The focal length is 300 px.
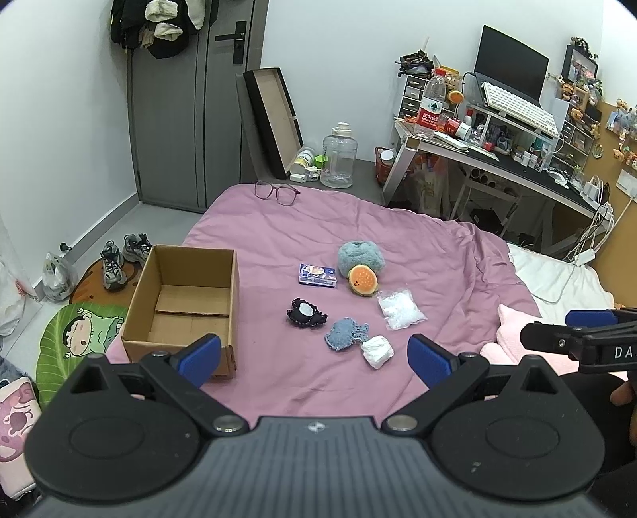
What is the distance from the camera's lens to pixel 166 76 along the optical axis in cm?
113.1

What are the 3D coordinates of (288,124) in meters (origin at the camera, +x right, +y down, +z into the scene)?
(-0.117, -0.597, 1.156)

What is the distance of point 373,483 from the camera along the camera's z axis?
0.139 feet

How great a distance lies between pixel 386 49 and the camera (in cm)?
95.0

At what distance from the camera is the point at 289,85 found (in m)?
1.126

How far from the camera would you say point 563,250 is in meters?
1.014

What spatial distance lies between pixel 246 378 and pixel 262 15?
53.07 inches

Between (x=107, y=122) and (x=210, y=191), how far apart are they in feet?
2.371

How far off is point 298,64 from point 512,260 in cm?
111.8

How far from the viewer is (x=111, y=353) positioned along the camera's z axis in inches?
15.21

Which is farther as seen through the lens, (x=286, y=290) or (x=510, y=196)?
(x=510, y=196)

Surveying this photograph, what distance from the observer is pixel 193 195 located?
1.543 metres

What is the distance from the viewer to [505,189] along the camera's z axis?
1.102 meters

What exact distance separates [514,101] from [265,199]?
989mm

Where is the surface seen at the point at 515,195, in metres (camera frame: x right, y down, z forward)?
(0.880, -0.307, 1.067)

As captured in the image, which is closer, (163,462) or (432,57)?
(163,462)

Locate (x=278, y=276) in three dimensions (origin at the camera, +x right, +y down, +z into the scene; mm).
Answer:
(-75, 21, 589)

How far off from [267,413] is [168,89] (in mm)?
1519

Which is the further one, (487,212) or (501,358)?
(487,212)

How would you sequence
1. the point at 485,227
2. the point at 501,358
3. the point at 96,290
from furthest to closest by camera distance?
the point at 485,227, the point at 96,290, the point at 501,358

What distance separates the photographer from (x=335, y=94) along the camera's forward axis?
1123mm

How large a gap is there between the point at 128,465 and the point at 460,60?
1.388 metres

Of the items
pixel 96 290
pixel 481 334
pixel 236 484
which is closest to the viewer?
pixel 236 484
